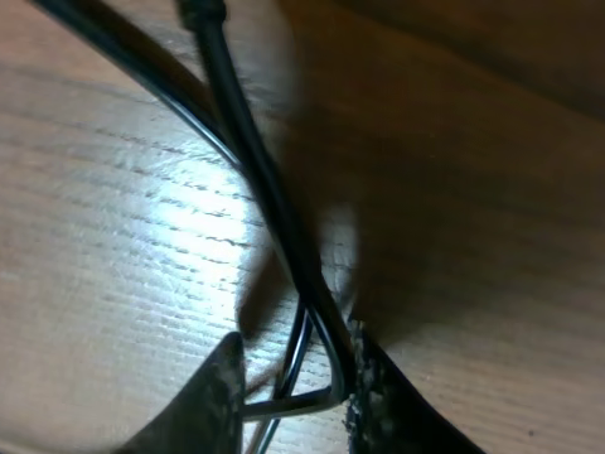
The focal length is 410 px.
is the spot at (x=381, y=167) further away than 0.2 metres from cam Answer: No
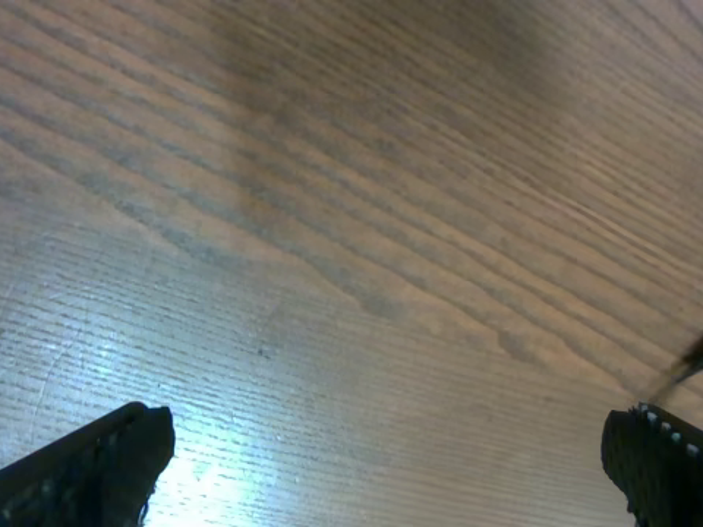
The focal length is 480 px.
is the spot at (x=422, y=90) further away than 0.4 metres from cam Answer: No
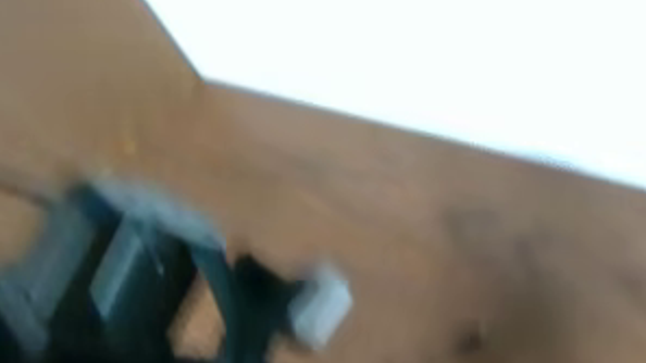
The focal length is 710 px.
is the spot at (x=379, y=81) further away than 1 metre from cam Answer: No
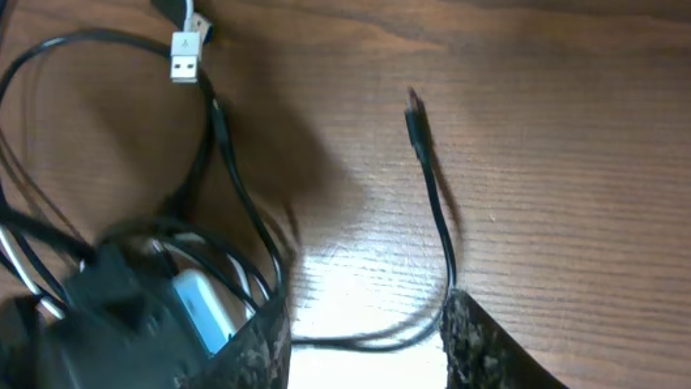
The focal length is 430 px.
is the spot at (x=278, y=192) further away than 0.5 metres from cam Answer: No
